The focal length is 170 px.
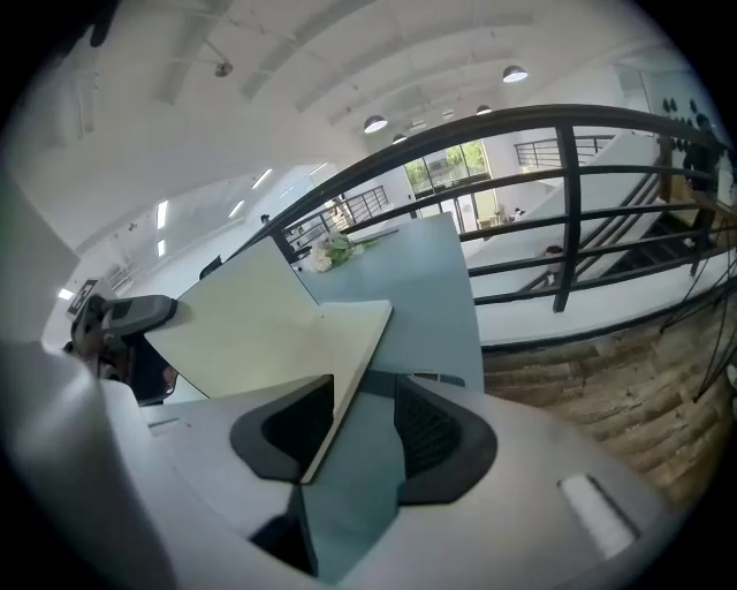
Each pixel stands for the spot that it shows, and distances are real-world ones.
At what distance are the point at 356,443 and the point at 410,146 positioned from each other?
729 millimetres

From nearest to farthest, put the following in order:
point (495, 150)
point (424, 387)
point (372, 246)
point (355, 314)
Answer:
point (424, 387), point (355, 314), point (372, 246), point (495, 150)

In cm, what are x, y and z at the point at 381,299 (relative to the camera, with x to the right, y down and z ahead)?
(2.2, 1.3, 25.7)

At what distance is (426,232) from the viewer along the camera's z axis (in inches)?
16.50

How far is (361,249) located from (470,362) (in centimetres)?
45.0

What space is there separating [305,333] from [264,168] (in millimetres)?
3699

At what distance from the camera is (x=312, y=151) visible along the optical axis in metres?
3.35

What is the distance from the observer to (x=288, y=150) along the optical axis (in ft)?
9.29

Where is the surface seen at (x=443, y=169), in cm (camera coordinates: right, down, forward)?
(265.4, -416.9, 501.6)

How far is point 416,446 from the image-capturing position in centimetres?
7.8

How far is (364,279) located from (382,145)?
21.158 ft

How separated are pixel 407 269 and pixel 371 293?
7.9 cm

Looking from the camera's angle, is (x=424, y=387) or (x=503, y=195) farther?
(x=503, y=195)

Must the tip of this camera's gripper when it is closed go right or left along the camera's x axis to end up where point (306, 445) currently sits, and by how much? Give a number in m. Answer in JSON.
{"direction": "left", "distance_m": 0.026}

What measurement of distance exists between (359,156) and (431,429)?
6.52 meters

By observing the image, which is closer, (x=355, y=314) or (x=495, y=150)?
(x=355, y=314)

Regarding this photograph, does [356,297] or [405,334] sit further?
[356,297]

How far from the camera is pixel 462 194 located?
1.758 ft

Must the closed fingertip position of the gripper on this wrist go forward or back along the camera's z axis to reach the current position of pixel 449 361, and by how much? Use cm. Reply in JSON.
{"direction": "forward", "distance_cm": 2.6}

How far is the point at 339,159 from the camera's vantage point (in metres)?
4.13

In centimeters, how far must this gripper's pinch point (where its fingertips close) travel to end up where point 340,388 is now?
5.3

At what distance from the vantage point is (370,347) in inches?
6.79

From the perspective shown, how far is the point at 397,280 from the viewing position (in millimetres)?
282

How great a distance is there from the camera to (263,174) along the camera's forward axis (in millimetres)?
3978

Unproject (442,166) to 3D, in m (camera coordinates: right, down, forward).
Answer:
(2.583, -4.237, 4.922)

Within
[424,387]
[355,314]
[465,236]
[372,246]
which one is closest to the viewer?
[424,387]

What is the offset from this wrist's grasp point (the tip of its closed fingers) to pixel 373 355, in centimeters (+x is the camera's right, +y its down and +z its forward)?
(1.4, 1.5, 6.7)
